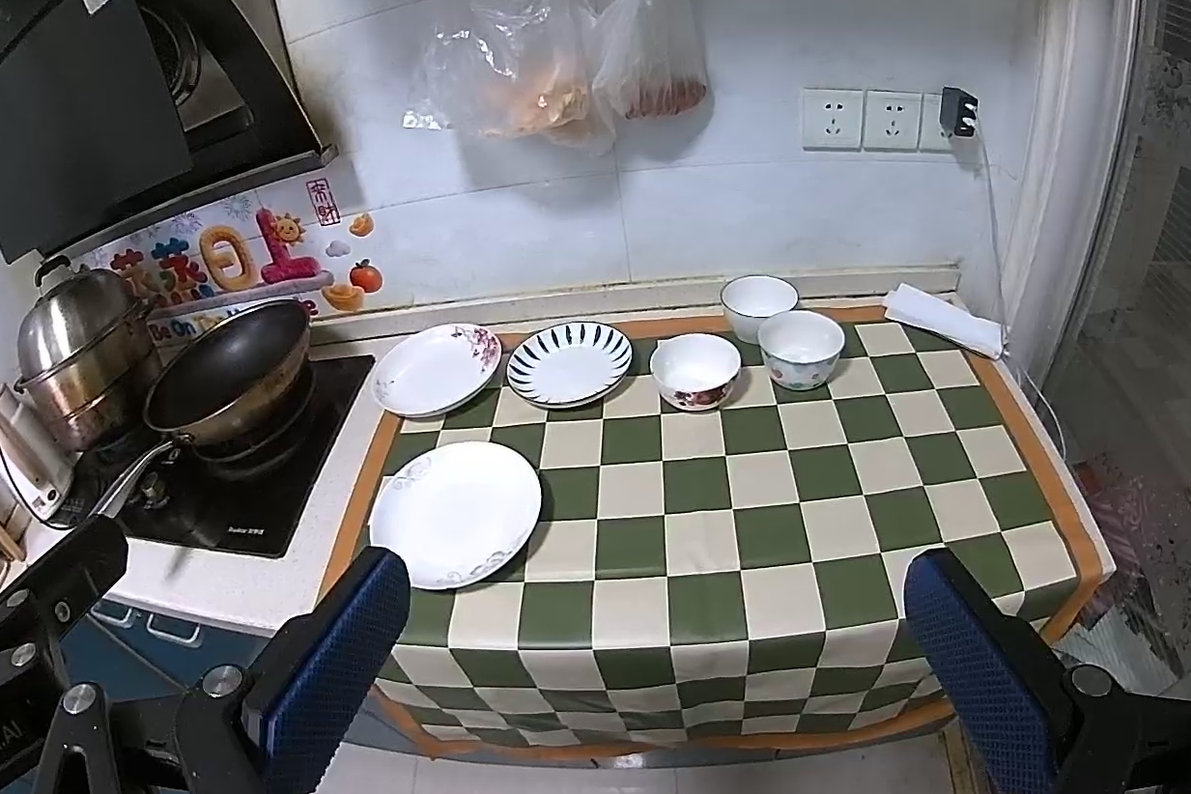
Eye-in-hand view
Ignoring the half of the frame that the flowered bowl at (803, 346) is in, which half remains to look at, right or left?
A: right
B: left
B
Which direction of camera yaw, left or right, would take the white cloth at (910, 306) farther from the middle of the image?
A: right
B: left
B
